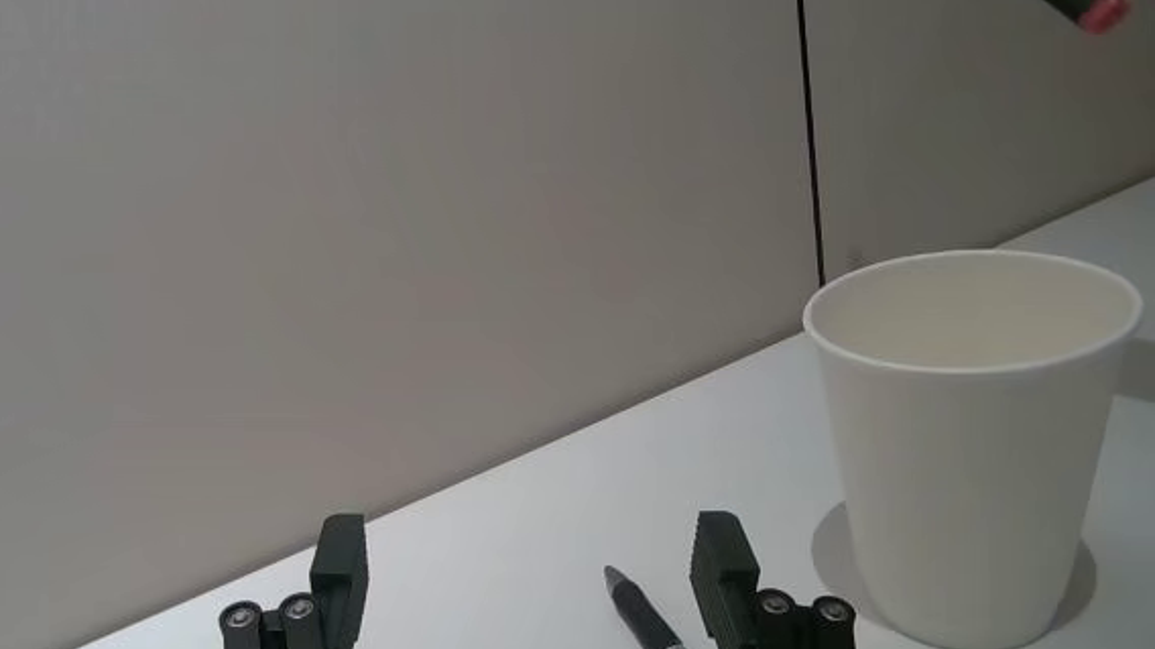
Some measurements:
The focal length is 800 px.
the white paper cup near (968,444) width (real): 3 in.
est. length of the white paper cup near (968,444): 5 in.
